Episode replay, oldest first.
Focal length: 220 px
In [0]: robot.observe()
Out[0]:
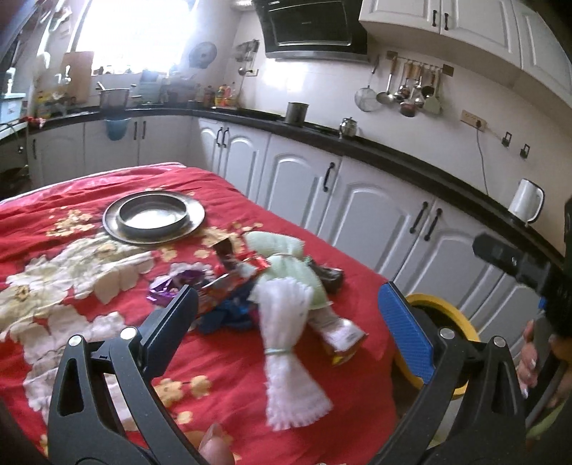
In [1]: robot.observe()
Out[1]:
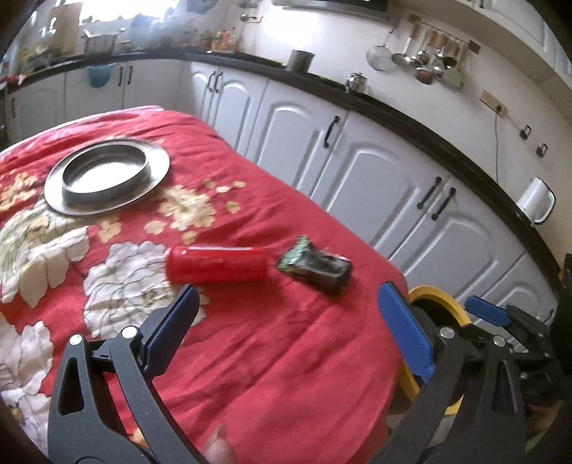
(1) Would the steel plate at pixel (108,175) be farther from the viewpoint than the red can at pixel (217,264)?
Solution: Yes
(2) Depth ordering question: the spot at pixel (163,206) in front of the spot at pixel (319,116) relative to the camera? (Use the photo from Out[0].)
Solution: Yes
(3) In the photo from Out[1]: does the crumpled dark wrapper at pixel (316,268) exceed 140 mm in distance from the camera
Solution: Yes
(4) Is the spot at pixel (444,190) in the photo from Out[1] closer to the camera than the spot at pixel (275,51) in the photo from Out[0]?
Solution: Yes
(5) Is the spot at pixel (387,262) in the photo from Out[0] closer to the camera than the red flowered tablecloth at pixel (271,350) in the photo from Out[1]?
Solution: No
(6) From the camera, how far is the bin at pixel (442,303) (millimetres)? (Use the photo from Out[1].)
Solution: Approximately 367 mm
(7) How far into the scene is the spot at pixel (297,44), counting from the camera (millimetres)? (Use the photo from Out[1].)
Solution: Approximately 1134 mm
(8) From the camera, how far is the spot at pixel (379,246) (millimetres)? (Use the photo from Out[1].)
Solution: Approximately 765 mm
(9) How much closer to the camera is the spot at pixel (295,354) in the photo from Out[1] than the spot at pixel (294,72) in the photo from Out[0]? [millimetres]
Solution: 1255 mm
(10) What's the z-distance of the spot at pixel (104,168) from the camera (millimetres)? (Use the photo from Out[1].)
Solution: Approximately 234 mm
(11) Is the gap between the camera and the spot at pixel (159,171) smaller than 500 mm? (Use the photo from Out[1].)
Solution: Yes
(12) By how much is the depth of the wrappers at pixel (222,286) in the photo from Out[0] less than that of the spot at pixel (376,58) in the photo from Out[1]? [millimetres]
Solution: 654 mm
